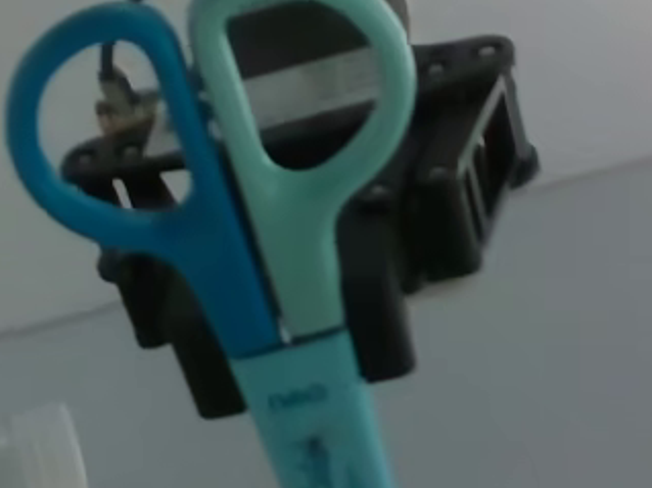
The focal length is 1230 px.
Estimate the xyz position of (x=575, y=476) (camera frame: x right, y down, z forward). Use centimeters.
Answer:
(13.8, 13.0, 71.3)

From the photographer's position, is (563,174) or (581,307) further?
(563,174)

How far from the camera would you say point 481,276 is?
0.90 meters

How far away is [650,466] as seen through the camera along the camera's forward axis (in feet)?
2.35

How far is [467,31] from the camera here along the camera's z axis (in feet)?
2.98

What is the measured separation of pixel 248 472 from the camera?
0.73 metres

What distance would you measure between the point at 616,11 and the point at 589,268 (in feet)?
0.67

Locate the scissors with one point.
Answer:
(254, 333)

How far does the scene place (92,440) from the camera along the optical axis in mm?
770

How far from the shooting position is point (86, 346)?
859mm

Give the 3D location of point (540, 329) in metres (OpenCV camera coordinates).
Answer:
(0.141, 0.056, 0.834)

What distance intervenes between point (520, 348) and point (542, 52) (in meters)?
0.25

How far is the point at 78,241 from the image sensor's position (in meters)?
0.87

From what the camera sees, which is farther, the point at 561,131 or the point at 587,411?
the point at 561,131

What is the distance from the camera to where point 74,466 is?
0.35m

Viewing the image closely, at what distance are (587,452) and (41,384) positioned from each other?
354mm

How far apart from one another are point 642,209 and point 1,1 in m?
0.49
